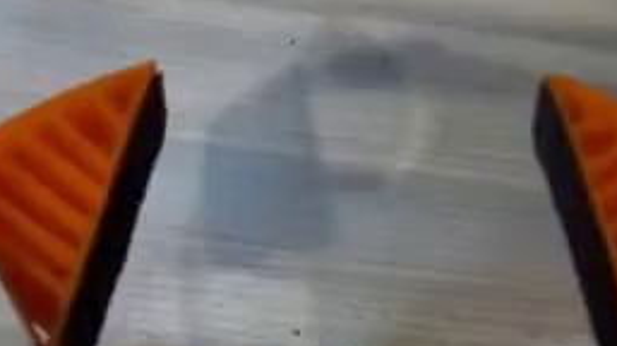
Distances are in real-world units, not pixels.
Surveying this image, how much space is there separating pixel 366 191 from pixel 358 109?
3.2 cm

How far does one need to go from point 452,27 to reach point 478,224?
7.8 centimetres

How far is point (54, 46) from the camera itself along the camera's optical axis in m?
0.344

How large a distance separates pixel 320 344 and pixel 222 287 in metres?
0.045

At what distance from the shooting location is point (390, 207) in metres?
0.348

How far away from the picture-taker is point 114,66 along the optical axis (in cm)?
34.4

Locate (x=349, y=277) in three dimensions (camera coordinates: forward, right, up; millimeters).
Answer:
(352, 16, -40)

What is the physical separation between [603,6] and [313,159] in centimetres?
12.8

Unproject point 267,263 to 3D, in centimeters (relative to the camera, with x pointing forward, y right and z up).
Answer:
(35.3, -1.6, -3.5)

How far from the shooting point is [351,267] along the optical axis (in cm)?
35.2

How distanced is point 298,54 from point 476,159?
8.1cm

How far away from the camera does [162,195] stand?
0.350 meters

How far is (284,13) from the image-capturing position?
33.9 cm

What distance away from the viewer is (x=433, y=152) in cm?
34.5

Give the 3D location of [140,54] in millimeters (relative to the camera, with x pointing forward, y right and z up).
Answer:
(343, -66, 47)

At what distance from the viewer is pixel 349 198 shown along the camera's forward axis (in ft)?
1.142

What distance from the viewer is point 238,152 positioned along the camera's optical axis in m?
0.347

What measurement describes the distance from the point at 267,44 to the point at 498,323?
5.58 inches
